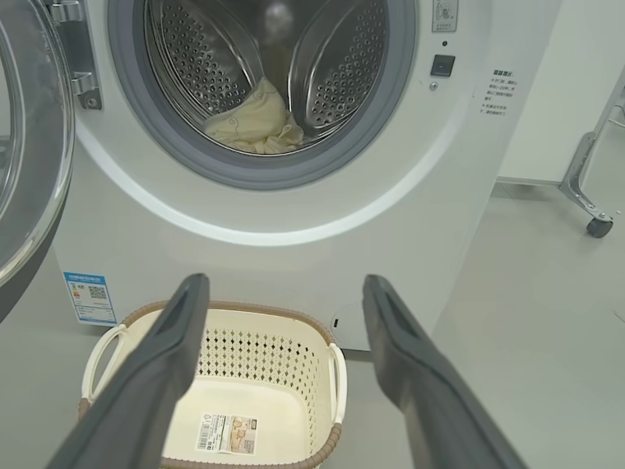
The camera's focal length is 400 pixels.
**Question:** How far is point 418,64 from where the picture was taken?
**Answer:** 43.5 centimeters

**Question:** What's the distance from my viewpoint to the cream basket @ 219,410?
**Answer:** 58.0 centimeters

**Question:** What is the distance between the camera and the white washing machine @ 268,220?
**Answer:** 54.9 centimeters

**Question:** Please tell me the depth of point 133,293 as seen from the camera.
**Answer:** 61.0 centimeters

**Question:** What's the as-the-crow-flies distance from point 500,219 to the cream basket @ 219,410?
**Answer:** 92.5 centimeters

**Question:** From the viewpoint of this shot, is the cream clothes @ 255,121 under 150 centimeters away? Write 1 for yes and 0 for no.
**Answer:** 1

